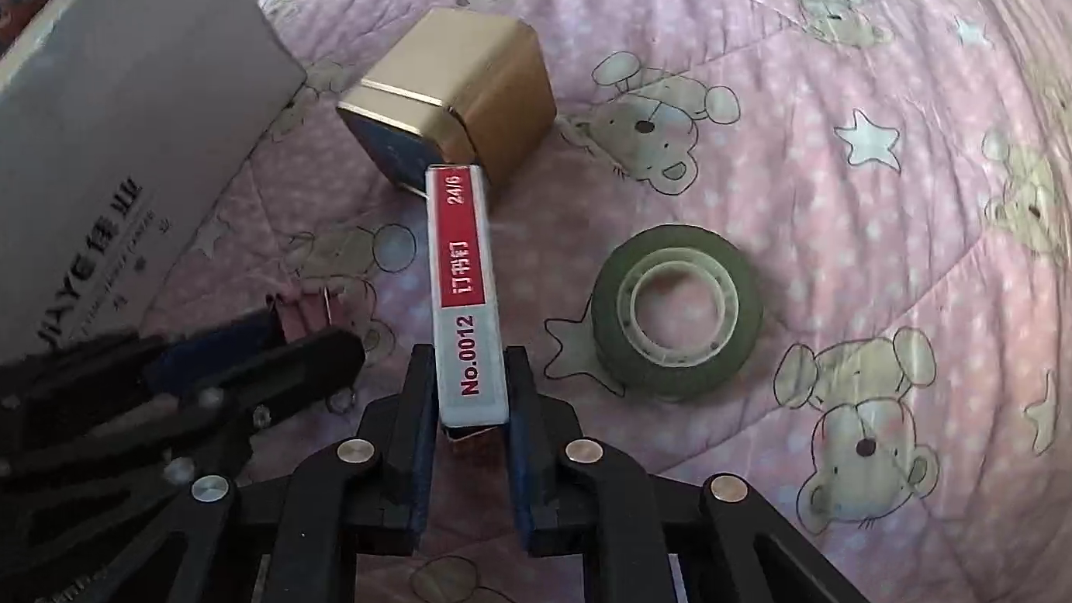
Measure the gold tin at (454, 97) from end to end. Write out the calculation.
Real size: about 5.8 cm
Endpoints: (399, 40), (520, 166)
Size in pixels = sqrt((520 - 399)^2 + (166 - 40)^2) = 175 px
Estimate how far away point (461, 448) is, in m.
0.122
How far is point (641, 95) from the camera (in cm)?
16.3
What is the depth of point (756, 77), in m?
0.152
